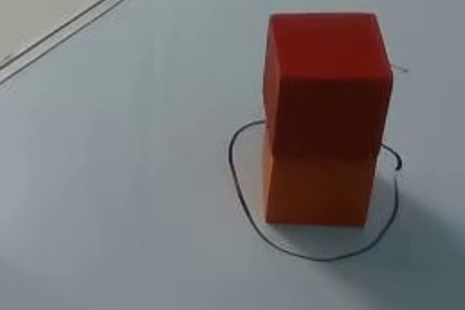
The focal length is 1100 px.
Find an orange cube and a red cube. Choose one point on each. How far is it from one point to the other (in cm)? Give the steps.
Orange cube: at (327, 184), depth: about 53.1 cm
Red cube: at (327, 87), depth: about 48.9 cm
Difference across the image: about 4.7 cm
Depth difference = 53.1 - 48.9 = 4.2 cm
Straight-line distance = sqrt(difference across the image^2 + depth difference^2) = sqrt(4.7^2 + 4.2^2) = 6.3 cm
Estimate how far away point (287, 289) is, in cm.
52.4
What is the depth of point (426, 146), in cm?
59.6
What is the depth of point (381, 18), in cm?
69.1
